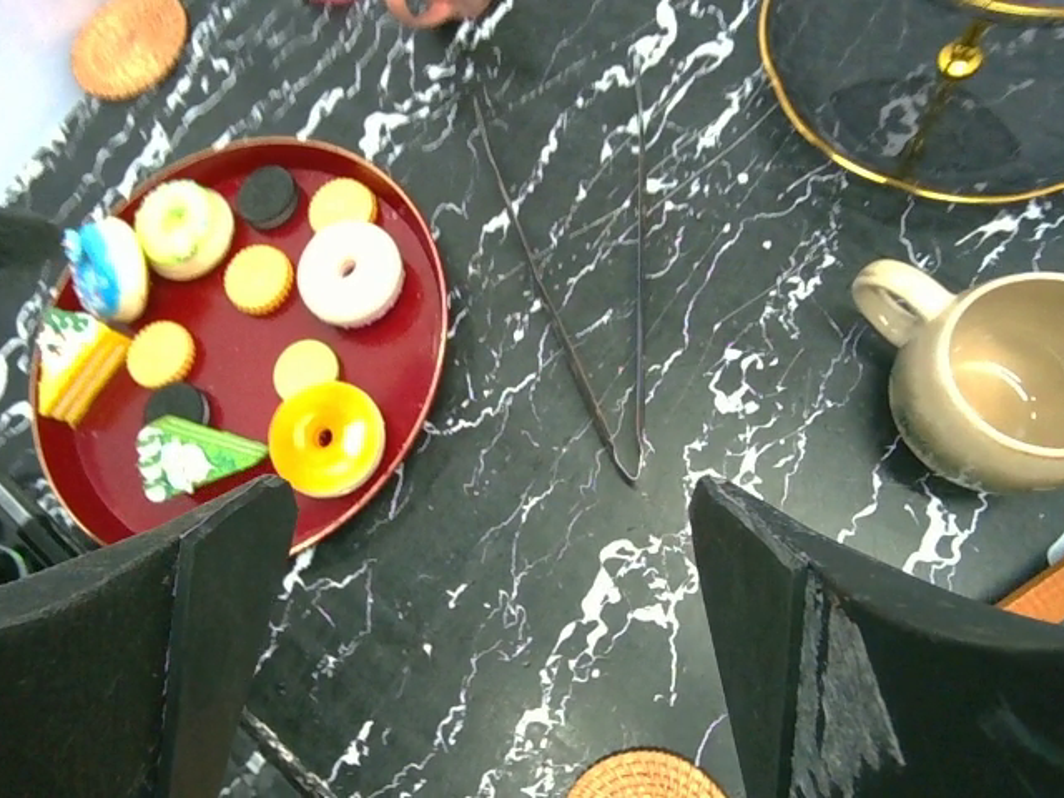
What gripper opening do I need for the white donut at (x=349, y=265) in centimeters? Number only.
7.1

In terms of depth, which comes first from the camera: the beige mug at (x=1029, y=358) or the green cake slice at (x=193, y=456)?
beige mug

Estimate the real-world distance between the beige mug at (x=1029, y=358) and the green cake slice at (x=193, y=456). Report lengths in centimeters. Number only.
46.5

In this picture, how far from the camera is the white donut at (x=349, y=265) in centimeters? Number only.
46.9

